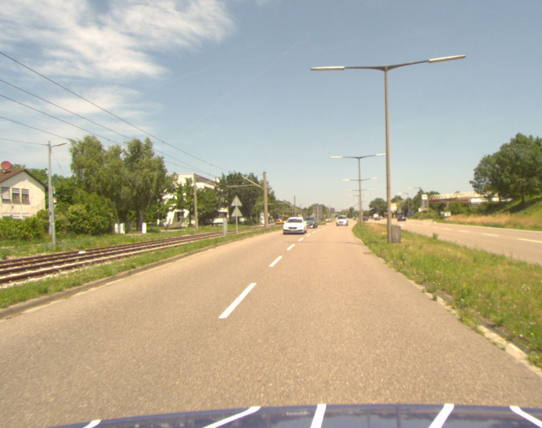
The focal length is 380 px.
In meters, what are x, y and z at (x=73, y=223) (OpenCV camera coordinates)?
(-17.13, 0.87, 36.60)

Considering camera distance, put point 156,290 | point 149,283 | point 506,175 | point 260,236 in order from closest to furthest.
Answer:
point 156,290 < point 149,283 < point 260,236 < point 506,175

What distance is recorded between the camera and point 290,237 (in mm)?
27778

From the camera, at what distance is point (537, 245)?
15.7 meters

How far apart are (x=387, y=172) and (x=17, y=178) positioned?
3853 centimetres

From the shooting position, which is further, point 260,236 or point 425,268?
point 260,236

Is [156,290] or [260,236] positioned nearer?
[156,290]

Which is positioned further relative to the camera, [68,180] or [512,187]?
[68,180]

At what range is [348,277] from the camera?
32.6ft

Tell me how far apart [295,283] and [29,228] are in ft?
88.8

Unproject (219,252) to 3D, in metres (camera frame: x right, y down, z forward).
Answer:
(-2.16, 1.79, 17.83)

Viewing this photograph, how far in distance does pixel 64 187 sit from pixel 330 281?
77.5 metres

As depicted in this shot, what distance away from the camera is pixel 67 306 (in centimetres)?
810

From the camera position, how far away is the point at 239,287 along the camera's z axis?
9217 millimetres

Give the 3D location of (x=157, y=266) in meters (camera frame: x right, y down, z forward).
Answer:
(-3.49, 1.71, 12.81)

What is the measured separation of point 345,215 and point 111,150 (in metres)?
38.3

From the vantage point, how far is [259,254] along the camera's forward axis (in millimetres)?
16584

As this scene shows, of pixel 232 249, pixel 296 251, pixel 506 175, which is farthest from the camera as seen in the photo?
pixel 506 175

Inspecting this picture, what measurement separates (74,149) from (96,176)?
14.1ft

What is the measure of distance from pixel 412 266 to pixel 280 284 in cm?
372

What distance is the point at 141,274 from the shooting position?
1159cm

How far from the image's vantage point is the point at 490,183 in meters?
57.6

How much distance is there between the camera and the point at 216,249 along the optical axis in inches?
771
